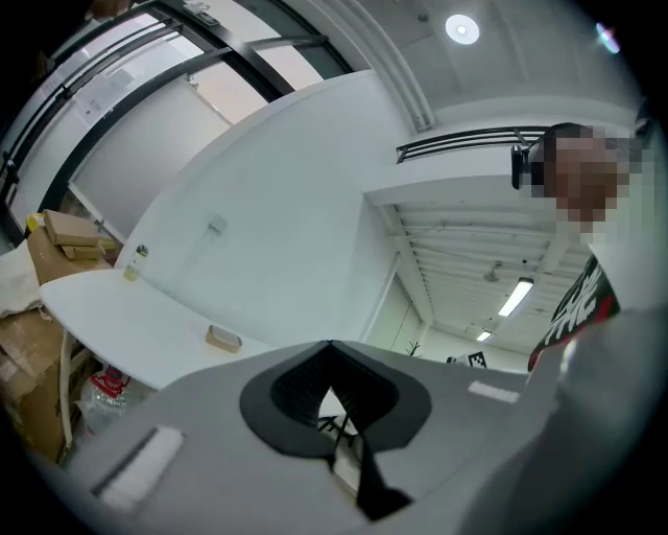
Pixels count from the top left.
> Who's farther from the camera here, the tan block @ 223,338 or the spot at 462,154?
The spot at 462,154.
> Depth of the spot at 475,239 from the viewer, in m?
1.559 m.
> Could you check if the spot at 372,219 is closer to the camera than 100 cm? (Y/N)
N.
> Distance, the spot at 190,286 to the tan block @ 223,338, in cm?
41.2 cm.
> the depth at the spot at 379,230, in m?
1.899 m.
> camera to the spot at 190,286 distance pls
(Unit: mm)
707 mm.
